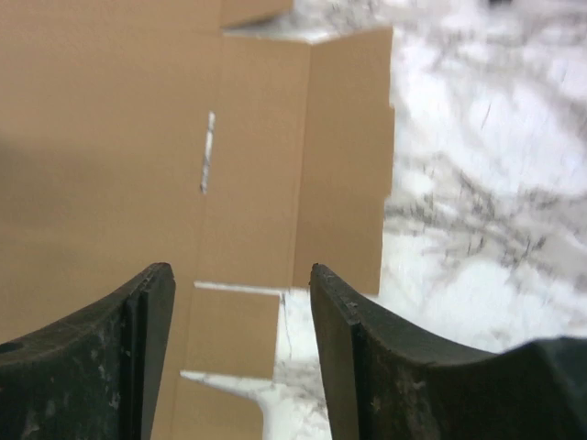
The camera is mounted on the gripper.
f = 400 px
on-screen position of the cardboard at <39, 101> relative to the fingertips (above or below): above
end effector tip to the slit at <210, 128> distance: 16.0 centimetres
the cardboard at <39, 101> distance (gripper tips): 22.7 centimetres
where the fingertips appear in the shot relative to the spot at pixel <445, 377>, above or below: above
